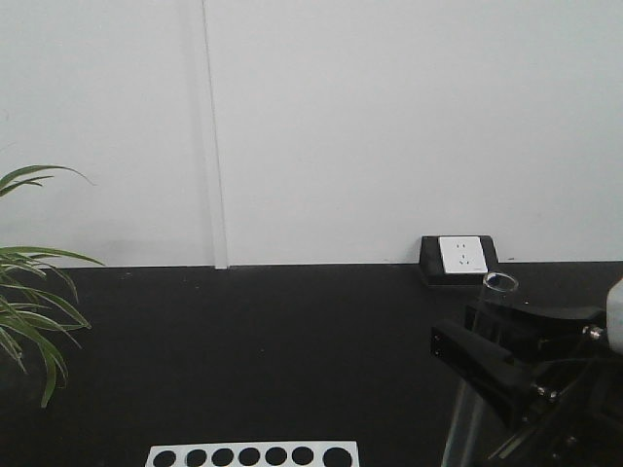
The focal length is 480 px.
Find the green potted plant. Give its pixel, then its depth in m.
(34, 315), 0.655 m
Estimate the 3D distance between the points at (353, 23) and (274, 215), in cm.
40.0
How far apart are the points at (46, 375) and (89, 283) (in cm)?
28.7
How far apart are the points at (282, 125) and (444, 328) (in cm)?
70.6
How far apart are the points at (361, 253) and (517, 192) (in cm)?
34.9
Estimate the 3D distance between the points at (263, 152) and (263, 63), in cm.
16.6
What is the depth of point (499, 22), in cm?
85.9
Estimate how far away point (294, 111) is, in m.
0.916
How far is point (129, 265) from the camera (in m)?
1.056
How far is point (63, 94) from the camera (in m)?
0.898
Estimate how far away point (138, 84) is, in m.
0.898
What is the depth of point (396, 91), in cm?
90.1
